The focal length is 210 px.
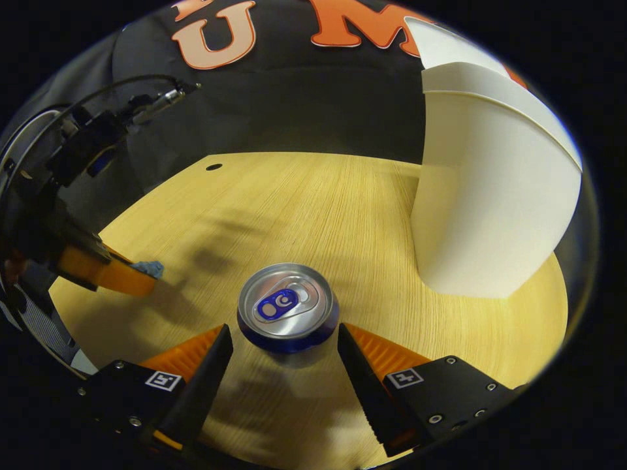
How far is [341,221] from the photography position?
1.102ft

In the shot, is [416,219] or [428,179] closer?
[428,179]

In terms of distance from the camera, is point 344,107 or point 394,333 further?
point 344,107

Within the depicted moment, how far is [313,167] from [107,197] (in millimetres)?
747

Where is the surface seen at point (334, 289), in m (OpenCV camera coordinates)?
(0.026, 0.072, 0.238)

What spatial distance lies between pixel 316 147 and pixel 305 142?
3.4 centimetres

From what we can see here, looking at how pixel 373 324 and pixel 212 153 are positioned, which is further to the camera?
pixel 212 153

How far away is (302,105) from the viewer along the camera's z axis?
45.7 centimetres

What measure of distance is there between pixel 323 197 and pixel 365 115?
0.30 m

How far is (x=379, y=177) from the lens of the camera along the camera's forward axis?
0.46 m

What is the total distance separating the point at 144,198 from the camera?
45.7 cm

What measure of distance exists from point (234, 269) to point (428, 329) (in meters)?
0.26

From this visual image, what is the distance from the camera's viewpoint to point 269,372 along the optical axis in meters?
0.16

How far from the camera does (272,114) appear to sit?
496mm

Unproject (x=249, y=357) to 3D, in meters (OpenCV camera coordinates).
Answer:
(-0.059, 0.140, 0.169)

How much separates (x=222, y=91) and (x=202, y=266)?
0.57m

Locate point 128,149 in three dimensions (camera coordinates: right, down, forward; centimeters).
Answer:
(-63.3, -36.0, 45.7)

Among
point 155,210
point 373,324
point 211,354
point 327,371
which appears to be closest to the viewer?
point 211,354

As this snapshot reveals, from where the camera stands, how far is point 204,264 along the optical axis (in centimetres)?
26.9

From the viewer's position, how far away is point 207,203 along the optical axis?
401mm

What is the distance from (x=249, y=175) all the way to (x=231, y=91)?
0.32 meters

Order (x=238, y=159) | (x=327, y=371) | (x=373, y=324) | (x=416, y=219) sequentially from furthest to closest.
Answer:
(x=238, y=159)
(x=416, y=219)
(x=373, y=324)
(x=327, y=371)

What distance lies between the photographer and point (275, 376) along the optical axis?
0.506 feet
